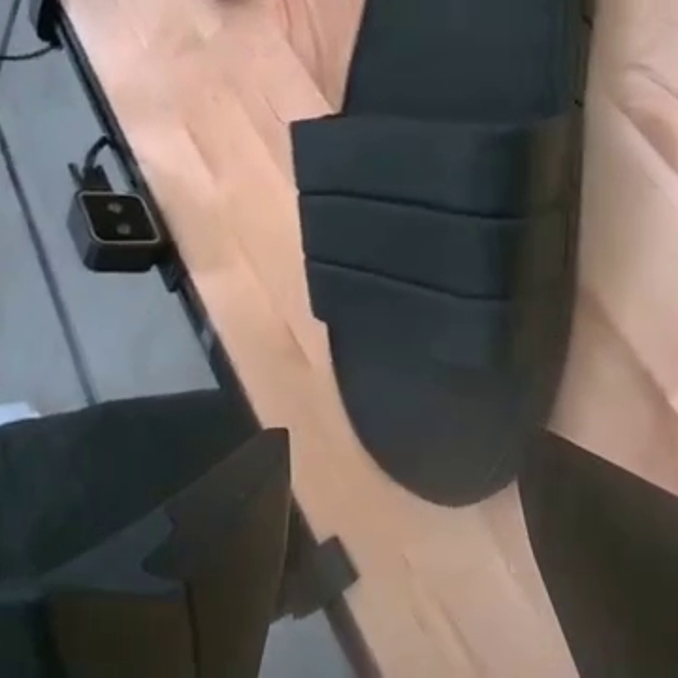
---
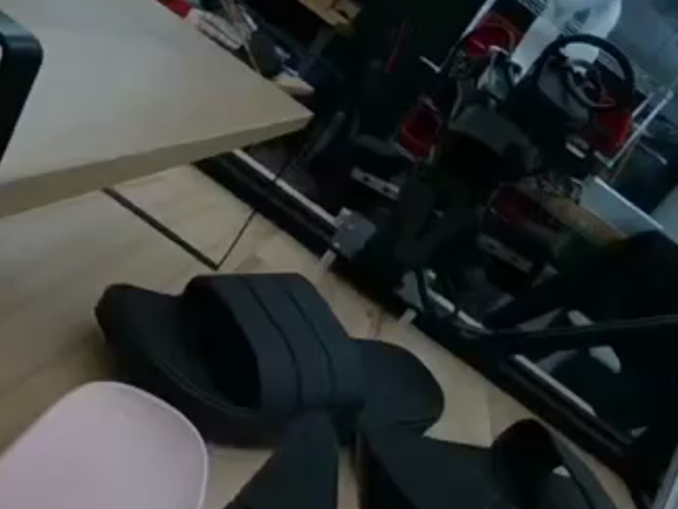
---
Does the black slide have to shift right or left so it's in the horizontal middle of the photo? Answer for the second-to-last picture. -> left
